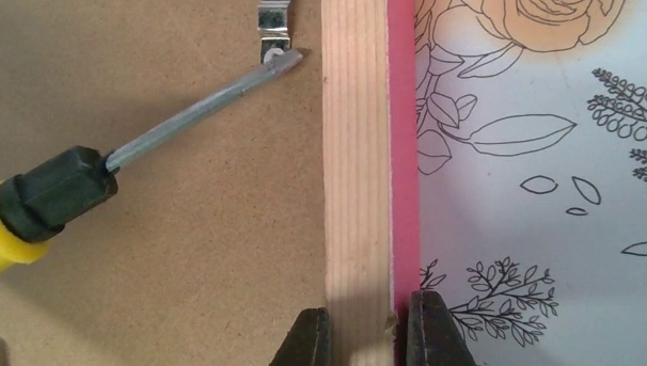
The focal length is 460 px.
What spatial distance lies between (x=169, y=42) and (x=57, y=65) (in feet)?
0.15

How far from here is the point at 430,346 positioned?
0.07 meters

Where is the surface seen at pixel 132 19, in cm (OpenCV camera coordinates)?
(-5.4, -4.6, 12.9)

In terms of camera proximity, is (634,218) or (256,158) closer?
(634,218)

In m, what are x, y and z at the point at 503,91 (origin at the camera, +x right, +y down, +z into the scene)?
(0.038, -0.019, 0.095)

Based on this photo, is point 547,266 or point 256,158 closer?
point 547,266

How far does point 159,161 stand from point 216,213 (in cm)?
2.3

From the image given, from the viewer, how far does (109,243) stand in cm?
13.4

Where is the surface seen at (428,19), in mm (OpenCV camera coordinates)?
(24, -37, 102)

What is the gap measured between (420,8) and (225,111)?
0.175 feet

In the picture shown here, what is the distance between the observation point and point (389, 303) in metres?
0.09

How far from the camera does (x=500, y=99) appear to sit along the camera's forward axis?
0.312 feet

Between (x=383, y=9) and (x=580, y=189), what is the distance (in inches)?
2.05

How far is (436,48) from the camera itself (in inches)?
3.98

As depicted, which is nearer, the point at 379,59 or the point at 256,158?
the point at 379,59

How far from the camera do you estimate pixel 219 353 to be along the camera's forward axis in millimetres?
119

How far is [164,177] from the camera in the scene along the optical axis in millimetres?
125

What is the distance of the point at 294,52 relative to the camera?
0.349 feet

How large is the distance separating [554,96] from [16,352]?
6.86 inches

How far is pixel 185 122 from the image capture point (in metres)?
0.11
